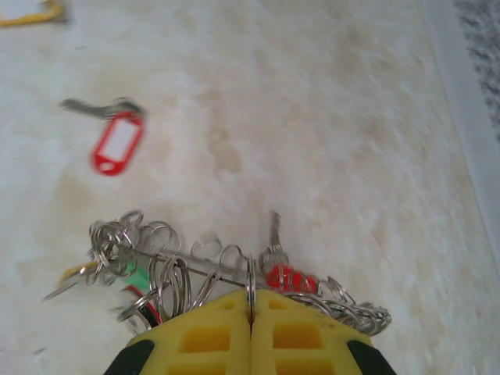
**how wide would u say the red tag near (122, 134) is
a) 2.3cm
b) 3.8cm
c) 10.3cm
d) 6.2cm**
a

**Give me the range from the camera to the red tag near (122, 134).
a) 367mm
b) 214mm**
b

